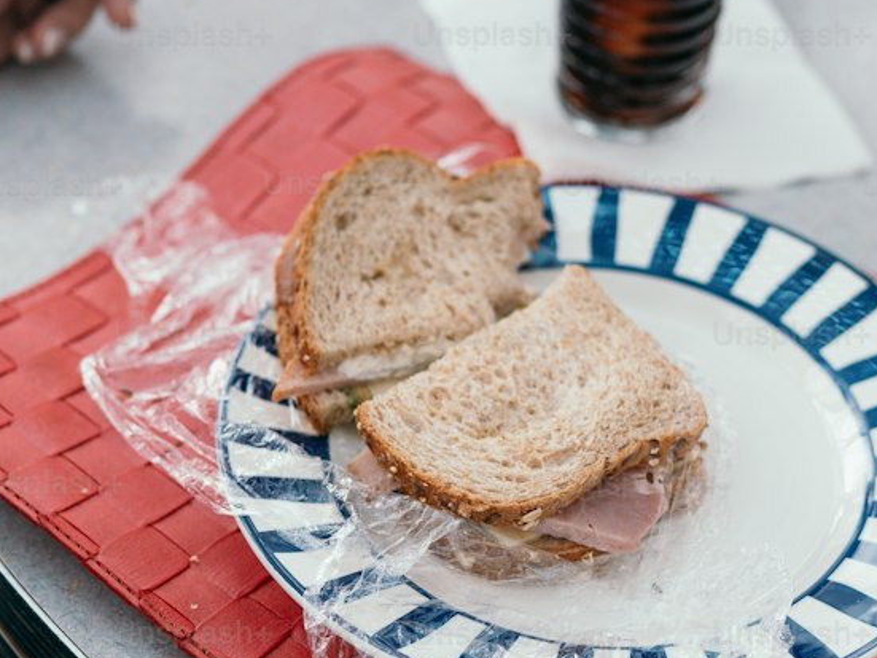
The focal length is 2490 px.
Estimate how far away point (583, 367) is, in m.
0.84
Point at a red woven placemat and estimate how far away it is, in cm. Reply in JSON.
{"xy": [244, 626], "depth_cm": 79.6}
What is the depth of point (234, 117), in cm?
99.0
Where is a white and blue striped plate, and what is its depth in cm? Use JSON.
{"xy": [729, 561], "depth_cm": 80.4}
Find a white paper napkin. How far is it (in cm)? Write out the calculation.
Location: (678, 155)
Opposite edges: (444, 47), (866, 147)
Size in the image = sqrt((866 - 444)^2 + (147 - 47)^2) = 434 px
True size ≈ 17.6 cm
Distance = focal length * true size / size in the image = 2490 * 17.6 / 434 = 101.0 cm
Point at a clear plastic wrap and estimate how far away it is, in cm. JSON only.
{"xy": [395, 537], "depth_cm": 79.9}
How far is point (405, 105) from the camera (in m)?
0.99
